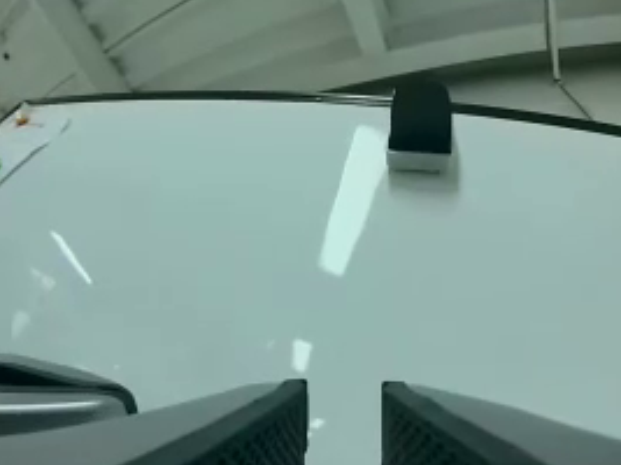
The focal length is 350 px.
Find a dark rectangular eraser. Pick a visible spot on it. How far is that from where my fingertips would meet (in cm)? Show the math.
Where the fingertips would meet: pixel (325, 368), depth ≈ 10.7 cm
Dark rectangular eraser: pixel (417, 126), depth ≈ 28.0 cm
Ahead = object depth − fingertip depth = 28.0 − 10.7 = 17.3 cm
Right of the fingertips ≈ 6.4 cm
Down from the fingertips ≈ -11.5 cm
Total distance = √(ahead² + right² + down²) = √(17.3² + 6.4² + (-11.5)²) = 21.7 cm
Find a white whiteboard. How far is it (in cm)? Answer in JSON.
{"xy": [601, 280], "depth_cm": 21.9}
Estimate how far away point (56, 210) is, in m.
0.307
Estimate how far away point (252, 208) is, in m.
0.291
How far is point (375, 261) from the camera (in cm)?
24.7
